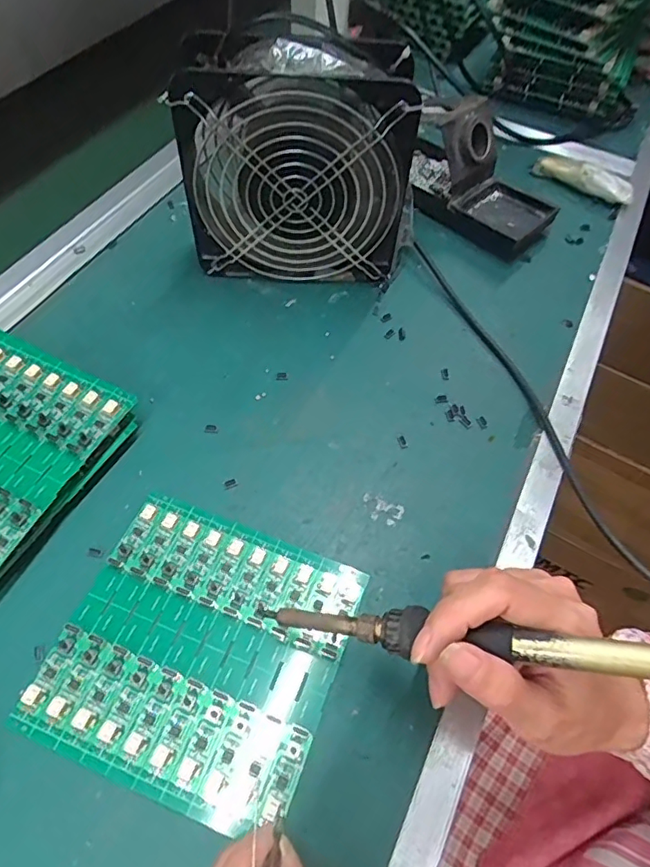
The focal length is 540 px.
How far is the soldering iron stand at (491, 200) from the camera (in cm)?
45.4
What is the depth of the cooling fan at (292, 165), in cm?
37.7
